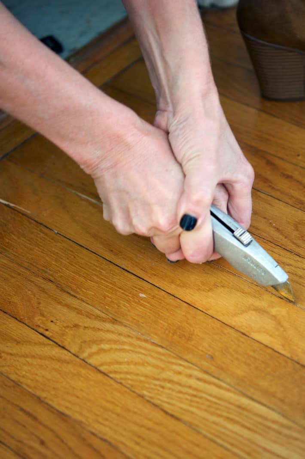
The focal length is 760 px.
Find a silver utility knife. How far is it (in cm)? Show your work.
Position in the image: (246, 253)
Opposite edges: (210, 210), (293, 300)
Apparent size = √((293 − 210)² + (300 − 210)²) = 122 px
Actual size ≈ 11.0 cm
Depth = focal length × actual size ÷ apparent size = 760 × 11.0 ÷ 122 = 68.5 cm
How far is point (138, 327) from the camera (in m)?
0.700
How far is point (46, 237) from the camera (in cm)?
77.8
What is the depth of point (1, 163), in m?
0.862
